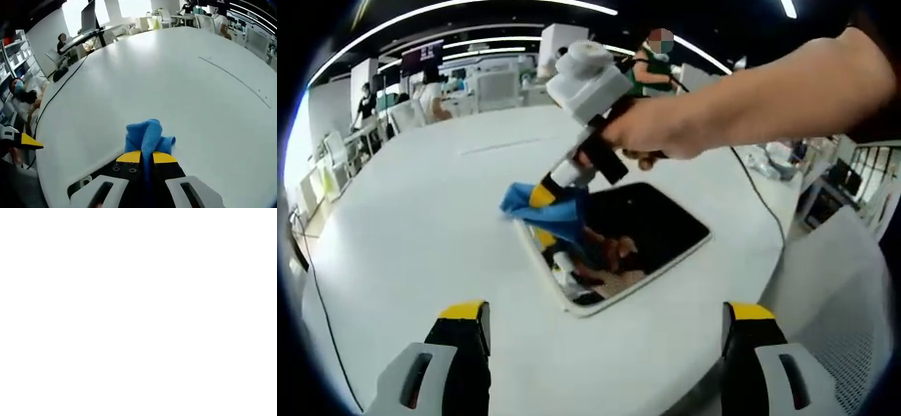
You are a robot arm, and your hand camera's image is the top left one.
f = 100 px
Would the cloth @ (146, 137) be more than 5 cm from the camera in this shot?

Yes

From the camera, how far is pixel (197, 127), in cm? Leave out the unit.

13.6

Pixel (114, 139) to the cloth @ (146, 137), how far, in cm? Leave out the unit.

6.6

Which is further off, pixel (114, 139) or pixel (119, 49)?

pixel (119, 49)

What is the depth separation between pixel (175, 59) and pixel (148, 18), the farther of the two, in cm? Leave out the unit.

287.4

